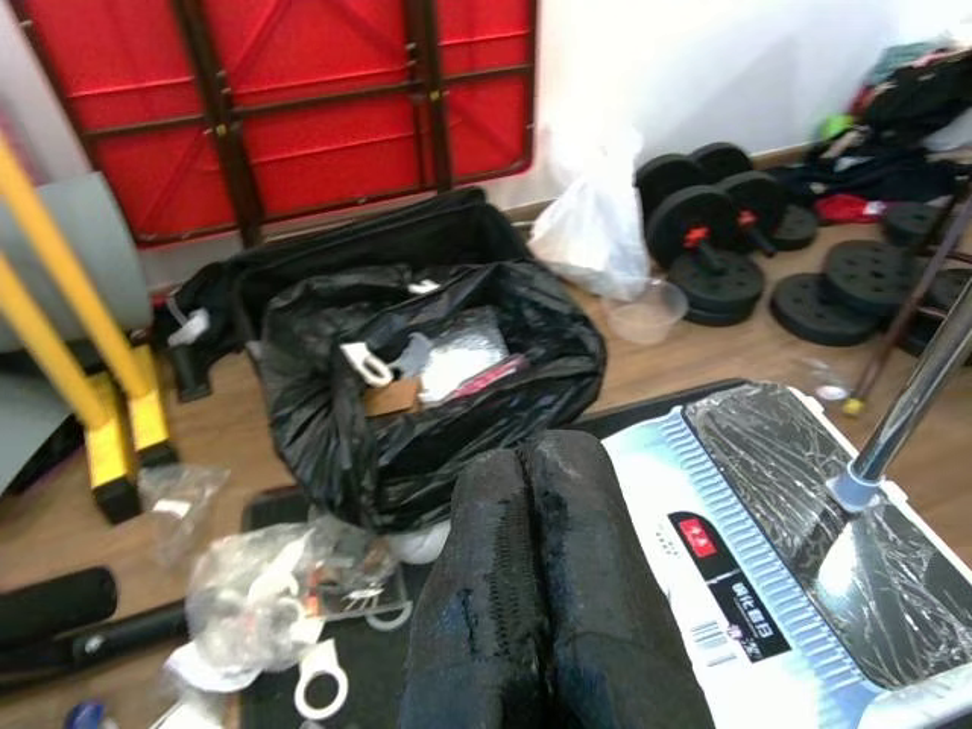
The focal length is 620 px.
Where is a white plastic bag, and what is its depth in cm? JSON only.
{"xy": [585, 236], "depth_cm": 131.9}
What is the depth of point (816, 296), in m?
1.289
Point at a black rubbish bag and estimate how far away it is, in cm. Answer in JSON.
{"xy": [383, 471], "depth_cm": 83.8}
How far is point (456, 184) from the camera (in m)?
1.319
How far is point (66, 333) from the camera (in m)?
0.976
